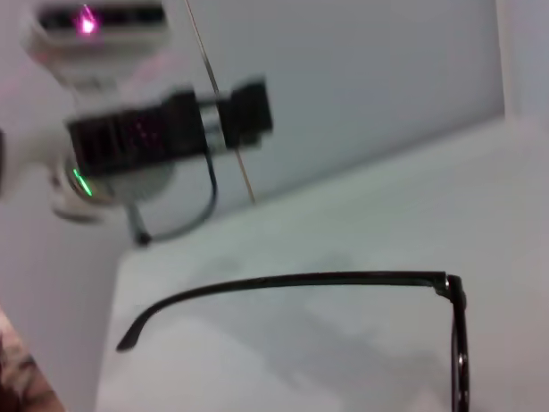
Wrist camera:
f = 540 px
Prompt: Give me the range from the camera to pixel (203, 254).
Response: About 675 mm.

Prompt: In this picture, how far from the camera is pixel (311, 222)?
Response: About 668 mm.

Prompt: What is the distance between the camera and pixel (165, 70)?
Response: About 693 mm.

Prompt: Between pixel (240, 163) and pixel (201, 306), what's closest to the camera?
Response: Pixel (201, 306).

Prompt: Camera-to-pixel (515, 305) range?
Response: About 452 mm.

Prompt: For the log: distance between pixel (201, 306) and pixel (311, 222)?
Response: About 175 mm.

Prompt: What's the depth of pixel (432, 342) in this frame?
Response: About 442 mm.

